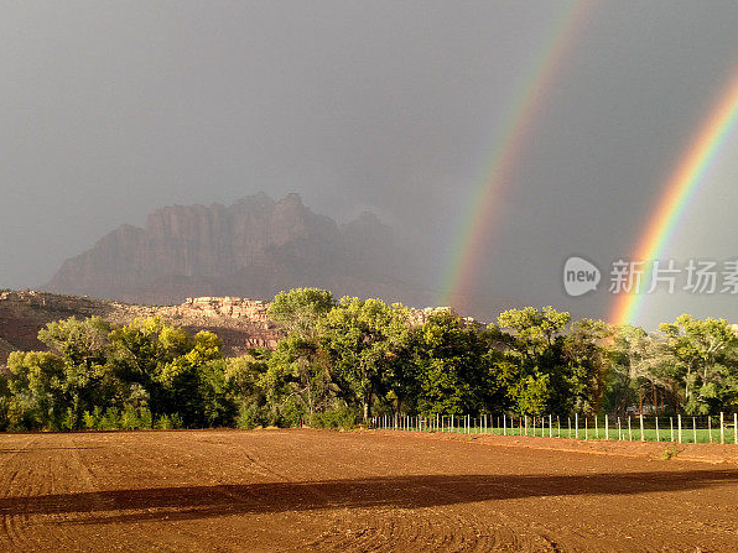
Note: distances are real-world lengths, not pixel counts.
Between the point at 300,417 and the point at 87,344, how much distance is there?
2425 centimetres

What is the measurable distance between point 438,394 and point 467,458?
3629 cm

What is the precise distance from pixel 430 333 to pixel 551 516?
55.8 m

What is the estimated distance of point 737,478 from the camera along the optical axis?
23815mm

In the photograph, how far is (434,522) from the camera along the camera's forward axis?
14.0 metres

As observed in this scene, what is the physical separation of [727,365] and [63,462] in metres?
76.6

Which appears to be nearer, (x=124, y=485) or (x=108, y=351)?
(x=124, y=485)

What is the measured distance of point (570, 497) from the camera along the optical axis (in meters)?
18.3

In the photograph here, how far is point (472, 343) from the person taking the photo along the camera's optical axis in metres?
75.0

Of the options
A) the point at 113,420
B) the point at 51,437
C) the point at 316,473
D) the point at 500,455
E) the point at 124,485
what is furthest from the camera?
the point at 113,420

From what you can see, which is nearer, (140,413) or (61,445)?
(61,445)

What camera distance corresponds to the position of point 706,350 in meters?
80.5

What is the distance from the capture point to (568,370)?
73.4 meters

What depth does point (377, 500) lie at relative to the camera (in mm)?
17243

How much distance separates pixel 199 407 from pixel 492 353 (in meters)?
33.7

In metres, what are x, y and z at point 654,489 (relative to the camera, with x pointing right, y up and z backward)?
(8.70, -6.51, -20.57)

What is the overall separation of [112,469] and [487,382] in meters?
52.7

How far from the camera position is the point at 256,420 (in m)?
74.2

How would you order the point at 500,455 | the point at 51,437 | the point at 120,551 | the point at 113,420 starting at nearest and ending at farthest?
1. the point at 120,551
2. the point at 500,455
3. the point at 51,437
4. the point at 113,420

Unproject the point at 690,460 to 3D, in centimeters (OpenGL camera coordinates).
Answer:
(1474, -849, -3103)

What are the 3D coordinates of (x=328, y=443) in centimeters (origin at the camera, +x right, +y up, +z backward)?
(-264, -1093, -4312)

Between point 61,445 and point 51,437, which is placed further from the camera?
point 51,437

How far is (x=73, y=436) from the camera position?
52479 mm
